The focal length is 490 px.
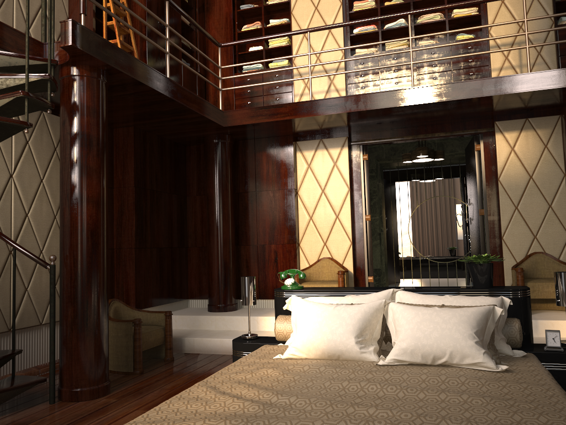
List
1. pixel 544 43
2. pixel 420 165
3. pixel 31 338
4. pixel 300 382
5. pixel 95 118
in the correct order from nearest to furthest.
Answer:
pixel 300 382 < pixel 95 118 < pixel 31 338 < pixel 544 43 < pixel 420 165

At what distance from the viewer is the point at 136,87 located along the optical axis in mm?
3779

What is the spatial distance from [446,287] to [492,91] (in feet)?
6.98

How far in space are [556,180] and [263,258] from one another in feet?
10.1

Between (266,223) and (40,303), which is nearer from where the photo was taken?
(40,303)

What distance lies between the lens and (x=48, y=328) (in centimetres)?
407

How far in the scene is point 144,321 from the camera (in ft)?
14.1

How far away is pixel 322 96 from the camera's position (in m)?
5.52

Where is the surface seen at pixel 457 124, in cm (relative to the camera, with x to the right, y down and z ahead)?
(185, -93, 518)

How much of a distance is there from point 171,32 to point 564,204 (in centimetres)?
440

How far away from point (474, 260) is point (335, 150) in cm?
273

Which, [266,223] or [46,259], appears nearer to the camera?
[46,259]

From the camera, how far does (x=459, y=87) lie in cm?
436

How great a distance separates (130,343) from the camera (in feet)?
12.5

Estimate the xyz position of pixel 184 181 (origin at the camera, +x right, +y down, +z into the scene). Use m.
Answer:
(-1.17, -0.37, 5.83)

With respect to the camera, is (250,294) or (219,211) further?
(219,211)

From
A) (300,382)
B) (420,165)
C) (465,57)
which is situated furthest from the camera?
(420,165)

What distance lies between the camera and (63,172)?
3263mm

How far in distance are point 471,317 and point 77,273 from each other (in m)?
2.40

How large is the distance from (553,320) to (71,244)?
3.76 metres

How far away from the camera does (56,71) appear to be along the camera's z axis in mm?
3398

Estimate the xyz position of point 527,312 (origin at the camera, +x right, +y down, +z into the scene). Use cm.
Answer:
(139, 57, 279)

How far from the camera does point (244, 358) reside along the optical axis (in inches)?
98.0
